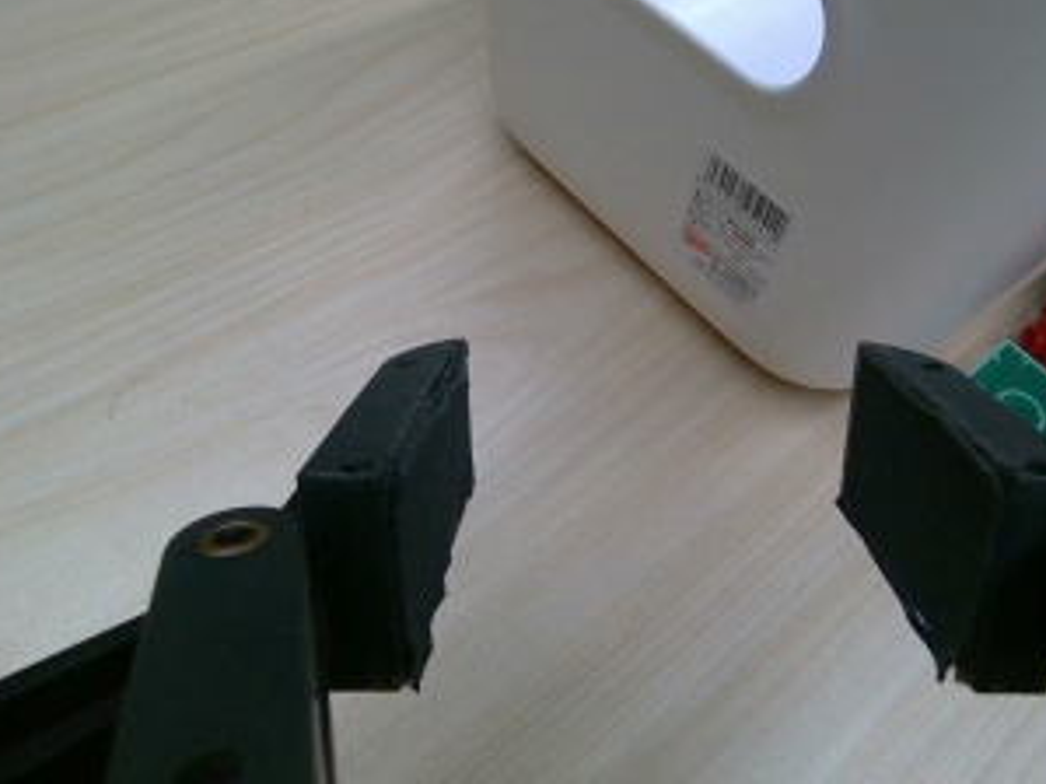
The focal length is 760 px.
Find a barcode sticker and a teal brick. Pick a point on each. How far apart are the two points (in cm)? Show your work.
Barcode sticker: at (736, 232), depth ~ 18.1 cm
Teal brick: at (1009, 372), depth ~ 20.5 cm
Offset in the image plane ~ 8.6 cm
Depth offset = 20.5 - 18.1 = 2.4 cm
Total distance = sqrt(offset in the image plane**2 + depth offset**2) = sqrt(8.6**2 + 2.4**2) = 8.9 cm
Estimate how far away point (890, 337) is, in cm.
18.7
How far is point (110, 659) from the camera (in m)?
0.065
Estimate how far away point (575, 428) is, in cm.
20.3
